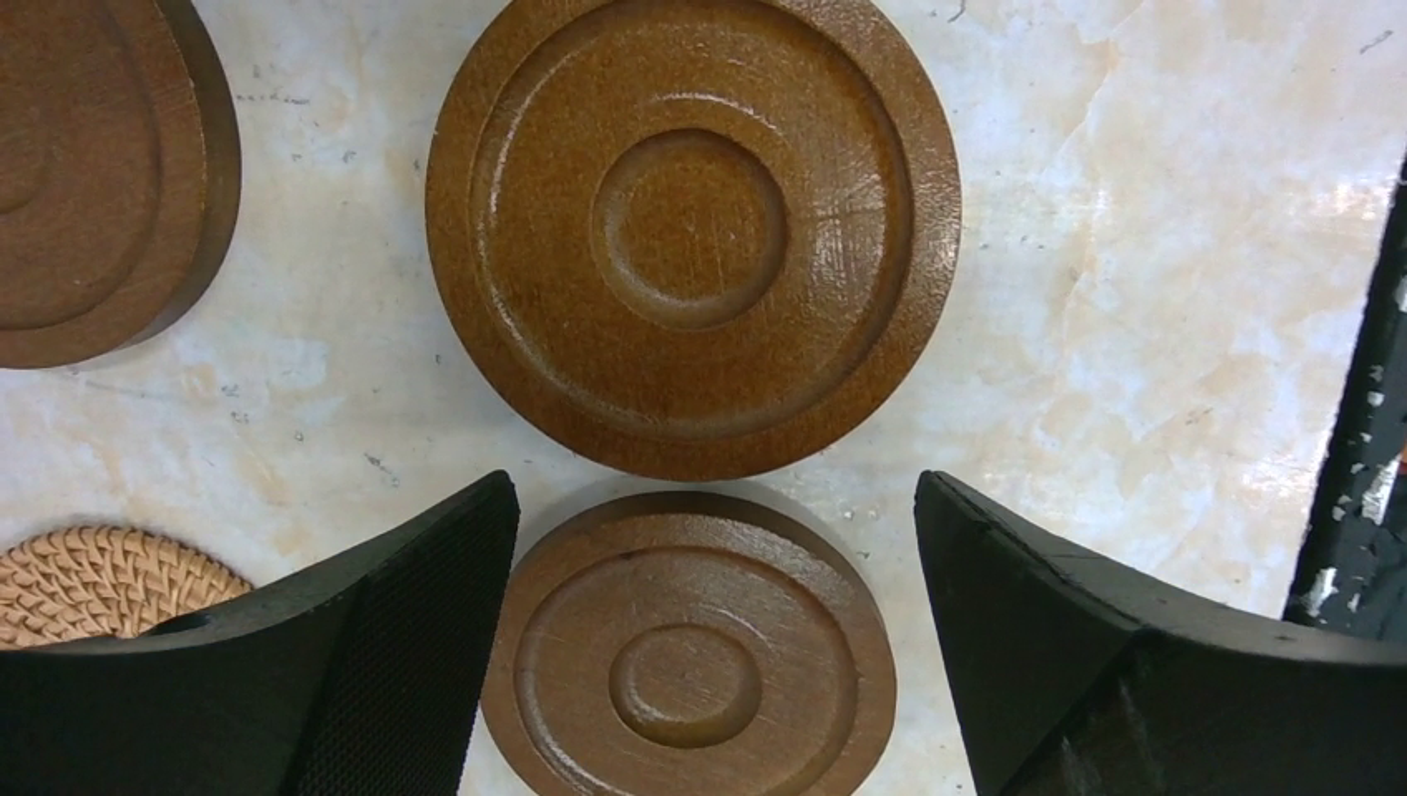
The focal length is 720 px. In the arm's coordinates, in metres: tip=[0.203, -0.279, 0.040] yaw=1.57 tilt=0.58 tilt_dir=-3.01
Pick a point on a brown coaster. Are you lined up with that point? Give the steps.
Brown coaster: pixel (696, 203)
Going straight down, the gripper lands at: (721, 464)
Offset right in the picture ≈ -0.006 m
Offset up in the picture ≈ 0.058 m
Picture right, in the arm's axes = (cos(yaw), sin(yaw)) = (cos(1.57), sin(1.57)) = (0.001, 1.000)
Picture up, in the arm's axes = (-sin(yaw), cos(yaw)) = (-1.000, 0.001)
Move = offset right · picture right + offset up · picture up = -0.006 · (0.001, 1.000) + 0.058 · (-1.000, 0.001) = (-0.058, -0.006) m
New position = tip + move = (0.203, -0.279) + (-0.058, -0.006) = (0.145, -0.285) m
Length of the move = √((-0.058)² + (-0.006)²) = 0.058 m
Lined up (within 0.02 m)? 0.058 ≥ 0.02, so no
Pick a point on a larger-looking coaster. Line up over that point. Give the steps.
Larger-looking coaster: pixel (120, 136)
Going straight down, the gripper lands at: (721, 464)
Offset right in the picture ≈ -0.126 m
Offset up in the picture ≈ 0.072 m
Picture right, in the arm's axes = (cos(yaw), sin(yaw)) = (cos(1.57), sin(1.57)) = (0.001, 1.000)
Picture up, in the arm's axes = (-sin(yaw), cos(yaw)) = (-1.000, 0.001)
Move = offset right · picture right + offset up · picture up = -0.126 · (0.001, 1.000) + 0.072 · (-1.000, 0.001) = (-0.072, -0.126) m
New position = tip + move = (0.203, -0.279) + (-0.072, -0.126) = (0.131, -0.405) m
Length of the move = √((-0.072)² + (-0.126)²) = 0.145 m
Already lined up (within 0.02 m)? 0.145 ≥ 0.02, so no
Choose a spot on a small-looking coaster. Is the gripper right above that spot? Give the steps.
Small-looking coaster: pixel (95, 579)
Going straight down, the gripper lands at: (721, 464)
Offset right in the picture ≈ -0.167 m
Offset up in the picture ≈ -0.038 m
Picture right, in the arm's axes = (cos(yaw), sin(yaw)) = (cos(1.57), sin(1.57)) = (0.001, 1.000)
Picture up, in the arm's axes = (-sin(yaw), cos(yaw)) = (-1.000, 0.001)
Move = offset right · picture right + offset up · picture up = -0.167 · (0.001, 1.000) + (-0.038) · (-1.000, 0.001) = (0.038, -0.167) m
New position = tip + move = (0.203, -0.279) + (0.038, -0.167) = (0.241, -0.446) m
Length of the move = √(0.038² + (-0.167)²) = 0.171 m
Lined up (within 0.02 m)? 0.171 ≥ 0.02, so no
